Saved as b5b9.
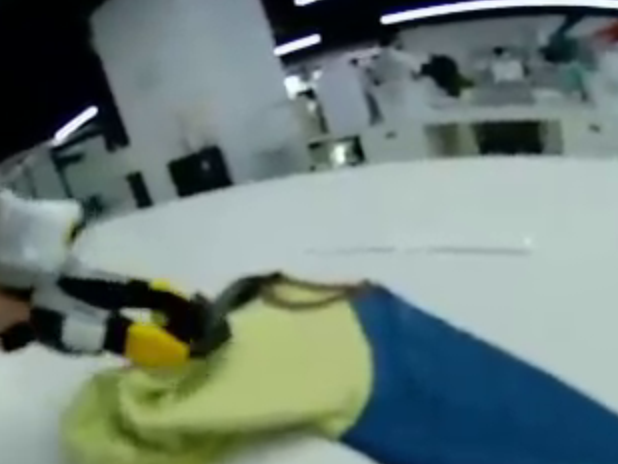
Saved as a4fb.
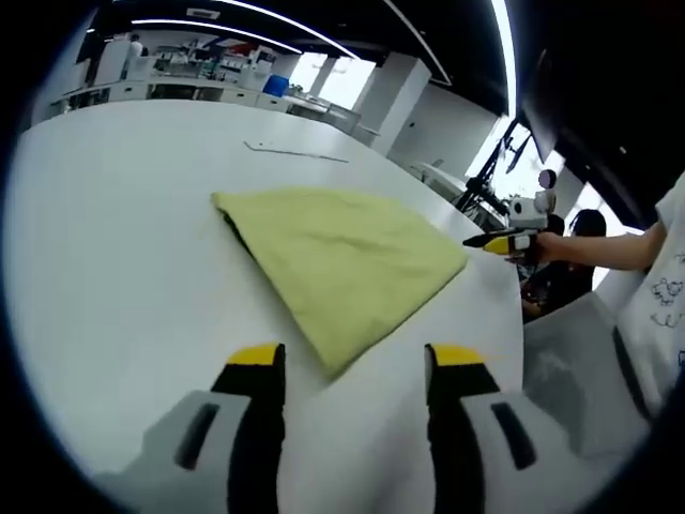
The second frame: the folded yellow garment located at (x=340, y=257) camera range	0.2 m
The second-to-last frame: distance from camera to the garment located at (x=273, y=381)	0.3 m
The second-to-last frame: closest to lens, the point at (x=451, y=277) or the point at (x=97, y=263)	the point at (x=451, y=277)
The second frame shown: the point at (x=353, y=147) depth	0.8 m
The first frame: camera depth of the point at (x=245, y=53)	3.1 m
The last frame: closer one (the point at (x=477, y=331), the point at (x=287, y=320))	the point at (x=287, y=320)
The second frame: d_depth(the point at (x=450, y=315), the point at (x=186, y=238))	0.1 m
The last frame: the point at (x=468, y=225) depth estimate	0.7 m
